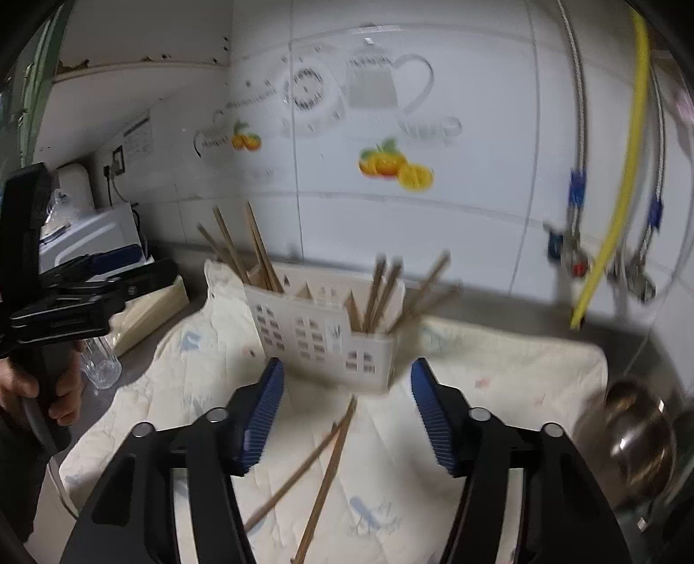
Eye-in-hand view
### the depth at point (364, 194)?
360 millimeters

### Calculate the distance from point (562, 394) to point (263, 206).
577 millimeters

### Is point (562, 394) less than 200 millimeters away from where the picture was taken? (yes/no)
No

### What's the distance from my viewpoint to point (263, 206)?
432 millimeters

